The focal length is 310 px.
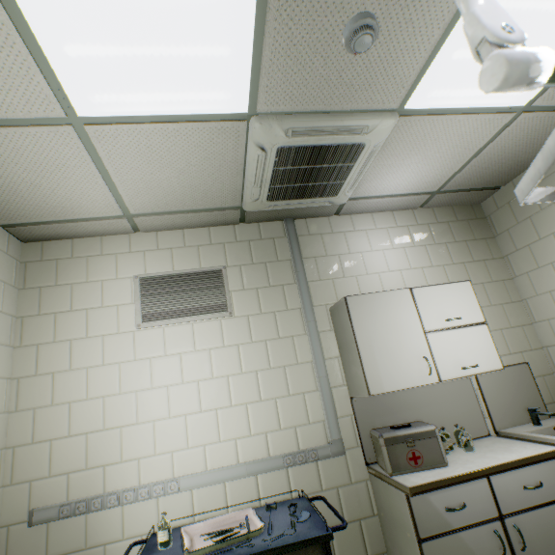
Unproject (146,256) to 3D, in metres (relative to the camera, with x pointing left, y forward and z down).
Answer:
(1.23, 2.86, -0.19)

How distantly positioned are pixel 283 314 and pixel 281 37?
2.02 metres

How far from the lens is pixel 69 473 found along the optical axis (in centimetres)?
219

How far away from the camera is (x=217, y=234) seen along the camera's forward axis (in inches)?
120

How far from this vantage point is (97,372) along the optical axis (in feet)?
8.06

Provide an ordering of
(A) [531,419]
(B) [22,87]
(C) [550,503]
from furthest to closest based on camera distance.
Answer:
(A) [531,419], (C) [550,503], (B) [22,87]

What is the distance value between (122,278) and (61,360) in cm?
82

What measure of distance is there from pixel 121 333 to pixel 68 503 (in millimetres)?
1236

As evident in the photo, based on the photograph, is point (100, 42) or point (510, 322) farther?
point (510, 322)

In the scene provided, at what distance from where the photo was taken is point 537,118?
8.10 ft

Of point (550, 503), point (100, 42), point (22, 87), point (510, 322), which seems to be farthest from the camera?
point (510, 322)

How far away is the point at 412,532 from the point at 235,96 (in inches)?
114

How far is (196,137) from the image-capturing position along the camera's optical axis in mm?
2001

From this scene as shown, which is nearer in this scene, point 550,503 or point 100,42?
point 100,42

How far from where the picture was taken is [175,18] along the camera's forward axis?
1.37m

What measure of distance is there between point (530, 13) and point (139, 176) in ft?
8.02

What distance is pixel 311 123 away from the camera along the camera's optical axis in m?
2.01

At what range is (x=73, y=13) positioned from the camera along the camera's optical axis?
4.21 ft

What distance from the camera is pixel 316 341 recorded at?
110 inches

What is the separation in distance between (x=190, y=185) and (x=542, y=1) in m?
2.26

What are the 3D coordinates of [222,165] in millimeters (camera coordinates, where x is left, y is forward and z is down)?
(408, 2287, -819)

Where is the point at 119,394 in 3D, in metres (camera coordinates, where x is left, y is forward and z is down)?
(1.28, 2.43, 0.95)
